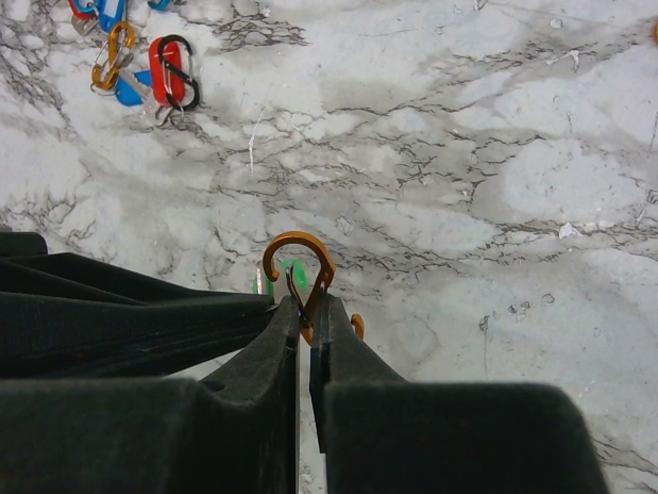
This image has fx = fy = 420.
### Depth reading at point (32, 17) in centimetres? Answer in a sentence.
It's about 33.5 cm away.

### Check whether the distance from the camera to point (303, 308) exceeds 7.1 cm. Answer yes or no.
yes

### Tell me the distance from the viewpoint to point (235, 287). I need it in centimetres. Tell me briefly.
28.3 cm.

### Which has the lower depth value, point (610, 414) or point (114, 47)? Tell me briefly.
point (610, 414)

